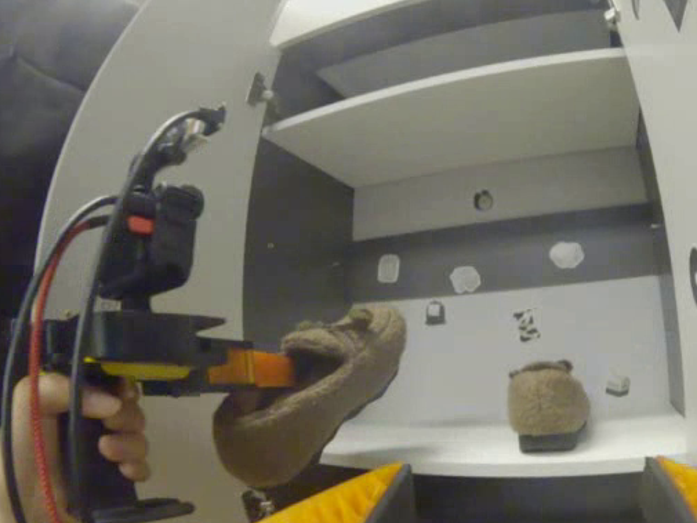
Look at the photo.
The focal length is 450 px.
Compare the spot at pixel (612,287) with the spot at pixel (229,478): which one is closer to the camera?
the spot at pixel (229,478)
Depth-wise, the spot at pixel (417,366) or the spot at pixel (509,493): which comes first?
the spot at pixel (509,493)
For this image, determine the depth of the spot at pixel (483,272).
65.6 cm
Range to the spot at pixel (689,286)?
23.0 cm
